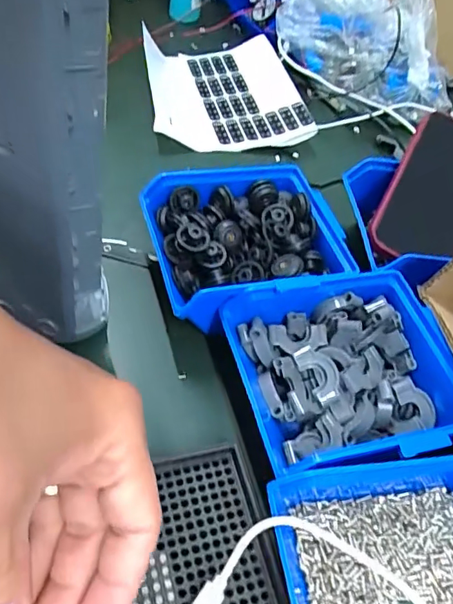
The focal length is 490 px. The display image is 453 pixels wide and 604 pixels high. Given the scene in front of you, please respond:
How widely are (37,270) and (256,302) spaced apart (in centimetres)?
13.7

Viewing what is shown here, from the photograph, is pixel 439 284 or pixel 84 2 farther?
pixel 439 284

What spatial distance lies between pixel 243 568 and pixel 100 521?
0.334ft

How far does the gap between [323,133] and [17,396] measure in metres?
0.484

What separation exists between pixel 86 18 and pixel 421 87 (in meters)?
0.526

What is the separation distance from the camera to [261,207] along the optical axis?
1.244ft

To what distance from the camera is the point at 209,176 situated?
376mm

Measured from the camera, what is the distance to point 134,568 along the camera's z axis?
18.5 cm

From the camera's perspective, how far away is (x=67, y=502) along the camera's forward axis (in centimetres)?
19.7

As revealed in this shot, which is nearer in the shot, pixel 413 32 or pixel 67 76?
pixel 67 76

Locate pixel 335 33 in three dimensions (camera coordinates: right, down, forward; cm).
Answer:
(12.9, -32.1, 58.8)

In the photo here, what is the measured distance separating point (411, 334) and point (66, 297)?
0.231m

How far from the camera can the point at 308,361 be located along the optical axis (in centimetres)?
32.4

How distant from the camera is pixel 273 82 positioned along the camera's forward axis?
677mm

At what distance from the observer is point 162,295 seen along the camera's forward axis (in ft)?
1.234

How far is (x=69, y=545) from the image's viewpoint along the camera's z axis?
0.639ft

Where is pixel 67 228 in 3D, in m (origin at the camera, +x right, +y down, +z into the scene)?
(-0.083, -0.039, 0.252)

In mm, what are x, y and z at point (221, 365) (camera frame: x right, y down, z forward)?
(-5, 52, 400)

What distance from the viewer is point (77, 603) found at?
0.186 metres

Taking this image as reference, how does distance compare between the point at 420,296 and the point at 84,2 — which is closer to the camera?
the point at 84,2

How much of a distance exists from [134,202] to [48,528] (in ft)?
0.919

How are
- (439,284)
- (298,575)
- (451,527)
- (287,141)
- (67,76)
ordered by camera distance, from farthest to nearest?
(287,141) → (439,284) → (451,527) → (298,575) → (67,76)

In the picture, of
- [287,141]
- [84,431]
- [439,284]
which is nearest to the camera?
[84,431]
